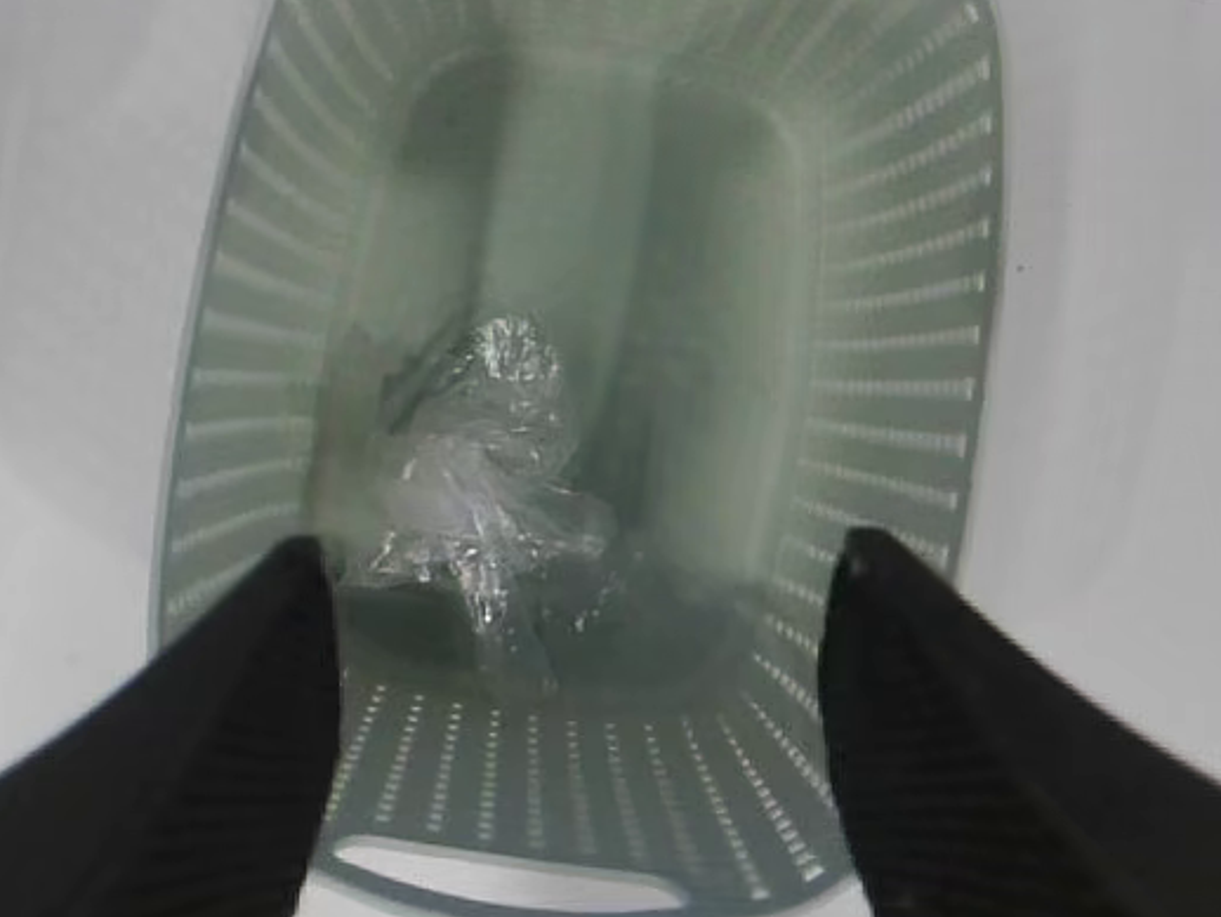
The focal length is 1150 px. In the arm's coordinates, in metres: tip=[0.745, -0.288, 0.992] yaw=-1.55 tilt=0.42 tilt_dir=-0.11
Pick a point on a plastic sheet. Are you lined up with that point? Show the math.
Plastic sheet: pixel (477, 486)
Spot straight below the gripper: (523, 422)
Error right in the picture ≈ -0.011 m
Error up in the picture ≈ -0.014 m
Picture right, in the arm's axes = (cos(yaw), sin(yaw)) = (cos(-1.55), sin(-1.55)) = (0.021, -1.000)
Picture up, in the arm's axes = (-sin(yaw), cos(yaw)) = (1.000, 0.021)
Move = error right × picture right + error up × picture up = -0.011 × (0.021, -1.000) + (-0.014) × (1.000, 0.021) = (-0.014, 0.011) m
Goal = tip + move = (0.745, -0.288) + (-0.014, 0.011) = (0.731, -0.277) m
Length of the move = √((-0.014)² + 0.011²) = 0.018 m
Lined up (within 0.02 m)? 0.018 < 0.02, so yes
